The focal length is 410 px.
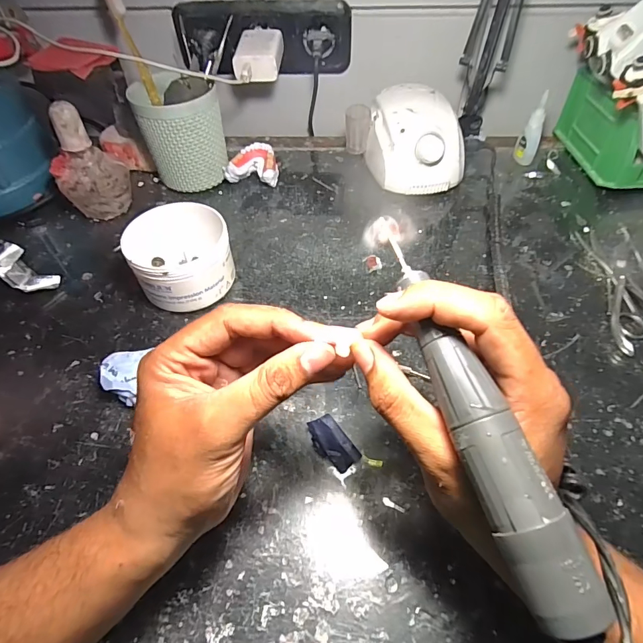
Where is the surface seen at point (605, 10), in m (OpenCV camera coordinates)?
(0.308, -0.338, 0.443)

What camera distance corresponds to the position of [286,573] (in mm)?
254

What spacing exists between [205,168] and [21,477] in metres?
0.362

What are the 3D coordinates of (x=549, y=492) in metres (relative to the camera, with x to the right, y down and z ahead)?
(0.082, 0.062, 0.147)

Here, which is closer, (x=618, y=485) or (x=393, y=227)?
(x=393, y=227)

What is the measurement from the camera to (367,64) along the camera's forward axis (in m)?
0.544

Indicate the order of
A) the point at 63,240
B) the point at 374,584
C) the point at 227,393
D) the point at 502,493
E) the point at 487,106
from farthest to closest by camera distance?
the point at 487,106
the point at 63,240
the point at 374,584
the point at 227,393
the point at 502,493

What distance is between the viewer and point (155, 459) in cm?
18.9

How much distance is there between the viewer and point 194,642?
23.5 centimetres

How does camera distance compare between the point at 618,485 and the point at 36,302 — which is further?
the point at 36,302

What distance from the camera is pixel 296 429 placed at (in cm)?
31.4

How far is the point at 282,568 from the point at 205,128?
0.436 meters

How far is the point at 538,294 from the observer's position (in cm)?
39.7

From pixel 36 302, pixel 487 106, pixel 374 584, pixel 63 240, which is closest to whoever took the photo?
pixel 374 584

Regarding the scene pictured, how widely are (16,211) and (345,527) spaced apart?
502 millimetres

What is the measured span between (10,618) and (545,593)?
0.722ft

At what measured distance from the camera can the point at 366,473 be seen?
293 mm

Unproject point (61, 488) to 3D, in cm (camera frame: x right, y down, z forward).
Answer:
(-18.4, 11.8, 29.0)

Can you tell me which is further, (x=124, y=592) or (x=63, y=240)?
(x=63, y=240)

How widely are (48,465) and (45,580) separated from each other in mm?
134

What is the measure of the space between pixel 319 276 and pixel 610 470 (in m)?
0.287

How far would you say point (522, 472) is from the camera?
149 mm

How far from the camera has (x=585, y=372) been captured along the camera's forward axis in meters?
0.339
